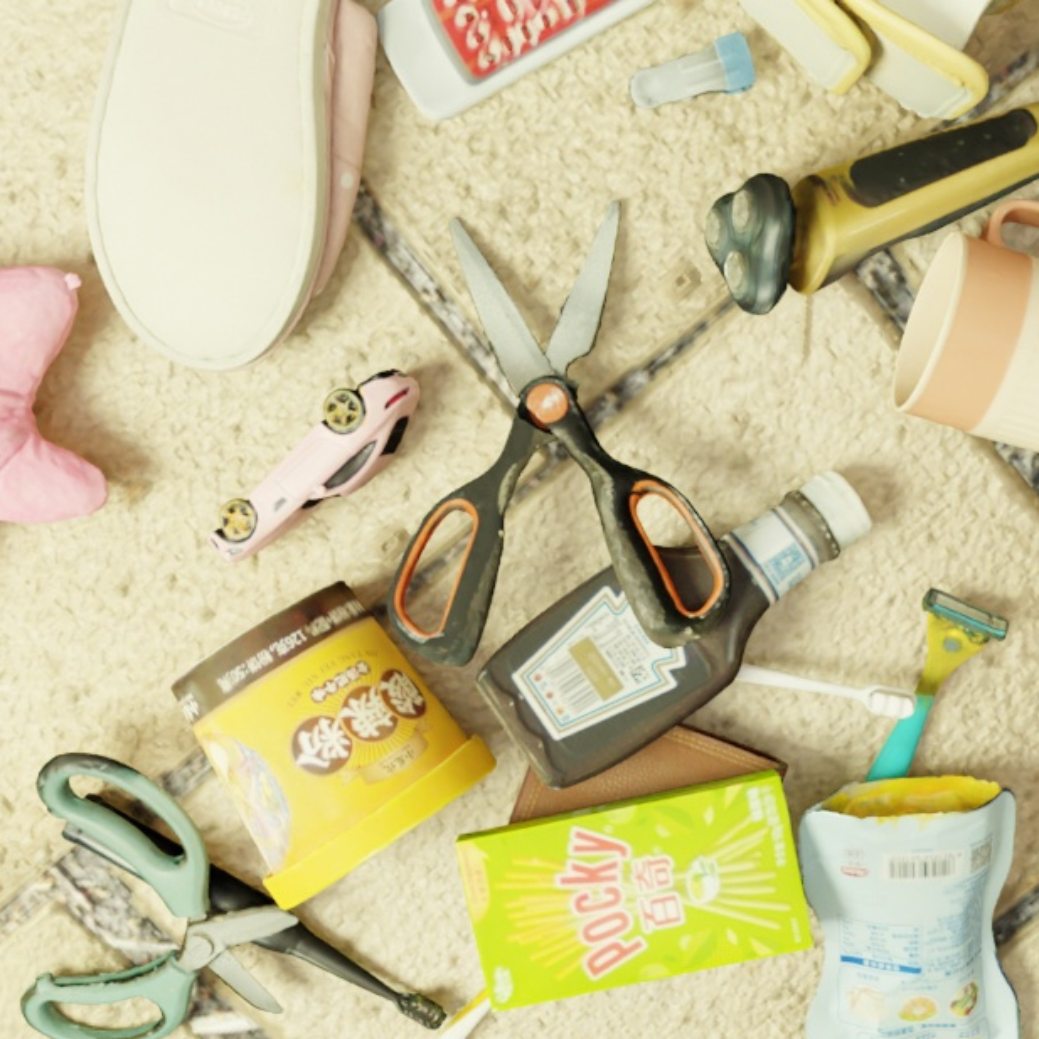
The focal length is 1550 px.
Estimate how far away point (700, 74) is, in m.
0.683
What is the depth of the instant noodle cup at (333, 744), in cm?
71.6
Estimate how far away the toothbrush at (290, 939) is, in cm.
77.9
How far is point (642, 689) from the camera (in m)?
0.700
